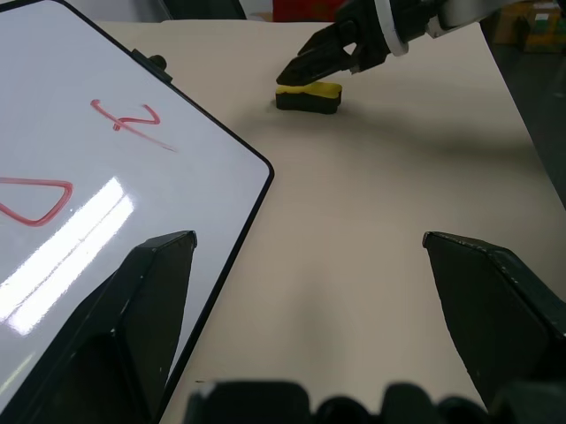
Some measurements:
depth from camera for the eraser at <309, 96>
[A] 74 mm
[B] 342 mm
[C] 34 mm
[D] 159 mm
B
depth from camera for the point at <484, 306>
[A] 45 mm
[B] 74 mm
B
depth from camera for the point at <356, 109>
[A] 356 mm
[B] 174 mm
A
